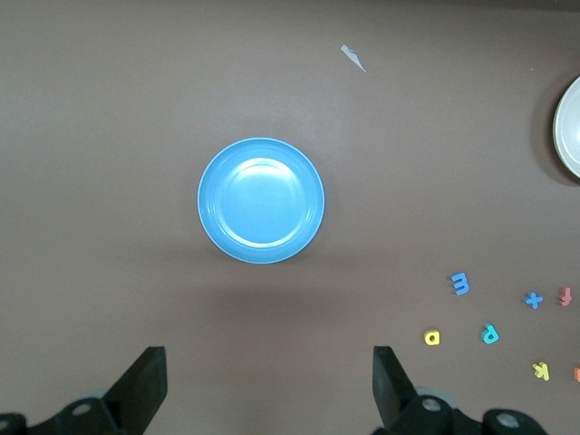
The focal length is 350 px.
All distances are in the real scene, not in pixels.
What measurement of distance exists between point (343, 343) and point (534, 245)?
371 millimetres

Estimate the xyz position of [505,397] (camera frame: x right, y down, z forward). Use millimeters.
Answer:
(389, 323, 638)

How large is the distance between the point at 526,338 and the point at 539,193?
0.852 feet

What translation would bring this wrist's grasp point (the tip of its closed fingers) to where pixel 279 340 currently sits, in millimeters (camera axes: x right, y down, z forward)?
(-12, 141, 437)

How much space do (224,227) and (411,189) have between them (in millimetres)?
314

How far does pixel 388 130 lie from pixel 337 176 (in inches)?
4.35

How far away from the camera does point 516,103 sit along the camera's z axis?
22.48 inches

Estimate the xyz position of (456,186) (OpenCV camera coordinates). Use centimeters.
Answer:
(27.3, -5.9, 58.4)

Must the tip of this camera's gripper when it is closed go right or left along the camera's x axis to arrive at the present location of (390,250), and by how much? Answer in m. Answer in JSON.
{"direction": "right", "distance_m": 0.174}

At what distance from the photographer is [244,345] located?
60.0 centimetres

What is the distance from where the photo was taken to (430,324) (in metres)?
0.61

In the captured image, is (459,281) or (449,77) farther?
(459,281)

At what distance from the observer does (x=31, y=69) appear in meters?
0.53

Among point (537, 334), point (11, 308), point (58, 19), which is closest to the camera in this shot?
point (58, 19)

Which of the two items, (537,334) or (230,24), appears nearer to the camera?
(230,24)

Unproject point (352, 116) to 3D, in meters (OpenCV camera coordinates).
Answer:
(0.096, -0.168, 0.562)

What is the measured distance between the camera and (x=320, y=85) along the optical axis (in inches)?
21.77

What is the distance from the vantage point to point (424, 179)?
0.58 meters

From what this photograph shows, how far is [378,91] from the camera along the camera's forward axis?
55.8cm

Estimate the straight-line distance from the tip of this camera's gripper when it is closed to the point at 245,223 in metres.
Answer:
0.41

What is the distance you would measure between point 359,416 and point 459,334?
23.2 cm

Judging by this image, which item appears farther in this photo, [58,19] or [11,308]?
[11,308]

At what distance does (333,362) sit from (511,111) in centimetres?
51.6

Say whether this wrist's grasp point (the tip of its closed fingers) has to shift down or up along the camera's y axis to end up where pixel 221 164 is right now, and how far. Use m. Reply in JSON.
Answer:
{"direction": "up", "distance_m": 0.151}

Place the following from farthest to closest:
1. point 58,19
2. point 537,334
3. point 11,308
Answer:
point 537,334
point 11,308
point 58,19

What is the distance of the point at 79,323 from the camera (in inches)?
22.92

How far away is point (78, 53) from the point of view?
1.738 feet
